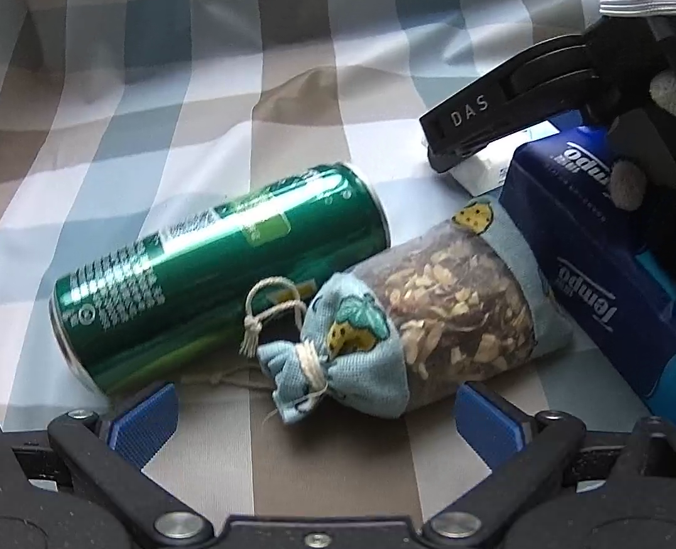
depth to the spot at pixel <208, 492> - 17 centimetres
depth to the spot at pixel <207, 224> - 18 centimetres
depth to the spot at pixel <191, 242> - 18 centimetres
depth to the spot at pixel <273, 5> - 37 centimetres
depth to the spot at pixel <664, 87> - 12 centimetres
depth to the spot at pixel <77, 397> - 19 centimetres
